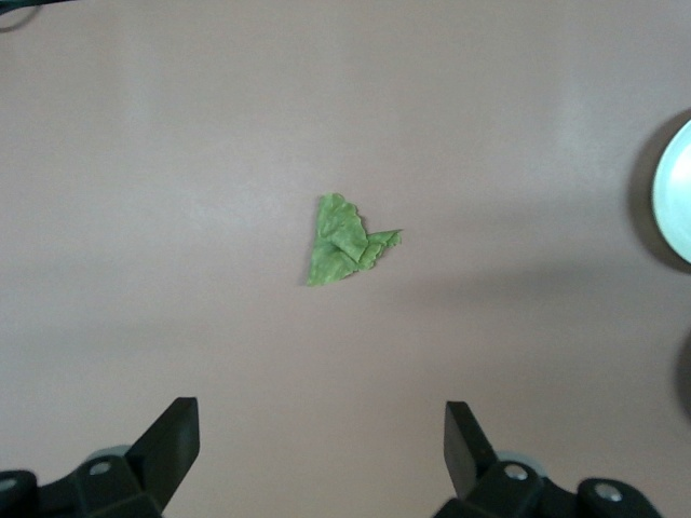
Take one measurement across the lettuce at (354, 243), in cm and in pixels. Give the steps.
Real size ≈ 8.6 cm
Edges: (314, 238), (386, 248)
Size in pixels = √((386 − 314)² + (248 − 238)²) = 73 px
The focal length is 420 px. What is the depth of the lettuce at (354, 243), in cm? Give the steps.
Distance = focal length × real size ÷ size in pixels = 420 × 8.6 ÷ 73 = 49.5 cm
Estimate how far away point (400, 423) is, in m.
0.526
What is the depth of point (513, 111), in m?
0.475
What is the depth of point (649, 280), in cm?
48.6
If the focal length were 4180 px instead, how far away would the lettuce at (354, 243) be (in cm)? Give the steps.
Distance = focal length × real size ÷ size in pixels = 4180 × 8.6 ÷ 73 = 492.4 cm
